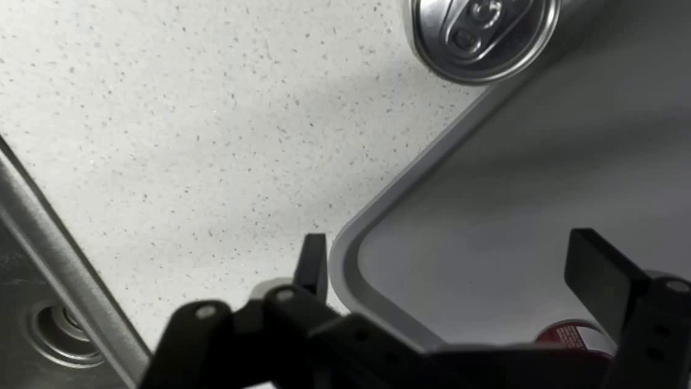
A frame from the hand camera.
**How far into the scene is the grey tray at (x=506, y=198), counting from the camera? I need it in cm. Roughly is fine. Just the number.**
30

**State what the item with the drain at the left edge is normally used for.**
It is a sink, normally used for washing things and draining away water.

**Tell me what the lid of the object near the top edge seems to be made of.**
It seems to be made of shiny metal, probably aluminium.

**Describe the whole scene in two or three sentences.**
A speckled white countertop is seen from above, with the edge of a metal sink on the left and a grey tray on the right. A can with a silver top stands near the top edge, and part of a dark red object shows near the bottom right. Black gripper fingers reach in from the bottom of the view.

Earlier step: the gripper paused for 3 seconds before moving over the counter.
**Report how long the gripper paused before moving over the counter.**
The gripper paused for 3 seconds.

